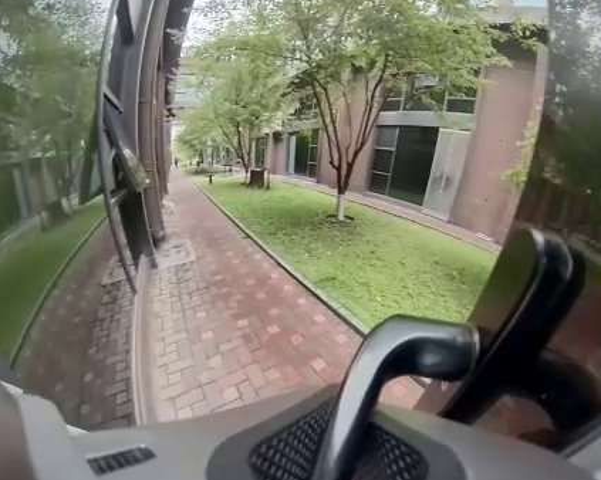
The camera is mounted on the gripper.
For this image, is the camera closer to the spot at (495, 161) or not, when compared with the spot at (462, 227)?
Yes
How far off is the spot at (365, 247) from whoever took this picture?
3.14 metres
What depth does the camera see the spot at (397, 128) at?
6.36 metres
